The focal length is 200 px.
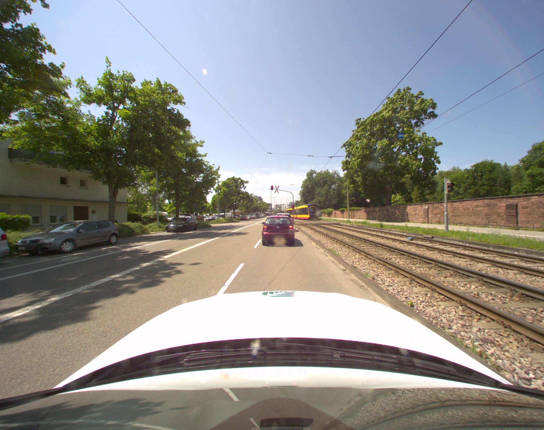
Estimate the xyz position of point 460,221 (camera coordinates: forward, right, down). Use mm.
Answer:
(16345, 14853, 637)

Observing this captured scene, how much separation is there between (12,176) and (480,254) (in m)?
29.3

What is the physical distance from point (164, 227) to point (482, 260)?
946 inches

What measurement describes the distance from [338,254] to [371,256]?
1.13m

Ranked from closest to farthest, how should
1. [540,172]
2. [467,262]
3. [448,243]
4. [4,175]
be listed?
[467,262] → [448,243] → [4,175] → [540,172]

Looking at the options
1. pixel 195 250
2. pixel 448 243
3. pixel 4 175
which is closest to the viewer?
pixel 195 250

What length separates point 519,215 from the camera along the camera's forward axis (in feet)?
40.3

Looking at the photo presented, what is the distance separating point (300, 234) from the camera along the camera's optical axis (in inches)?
601

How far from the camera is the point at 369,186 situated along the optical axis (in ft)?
97.6

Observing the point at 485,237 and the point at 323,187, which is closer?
the point at 485,237

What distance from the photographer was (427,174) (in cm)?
2511

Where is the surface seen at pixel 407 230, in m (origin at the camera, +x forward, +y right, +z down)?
(14.19, 9.18, 1.15)

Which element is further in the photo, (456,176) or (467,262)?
(456,176)

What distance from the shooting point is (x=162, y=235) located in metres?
17.8

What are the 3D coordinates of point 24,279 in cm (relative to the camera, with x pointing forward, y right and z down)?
(518, -640, 166)

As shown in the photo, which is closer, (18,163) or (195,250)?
(195,250)

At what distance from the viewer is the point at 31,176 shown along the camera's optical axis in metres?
16.8

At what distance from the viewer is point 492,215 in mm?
13887

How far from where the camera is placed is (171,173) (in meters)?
24.3

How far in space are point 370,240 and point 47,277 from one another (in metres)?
12.1

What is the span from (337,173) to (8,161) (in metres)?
74.5

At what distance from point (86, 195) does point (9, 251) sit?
17.2 meters

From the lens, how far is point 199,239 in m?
12.8
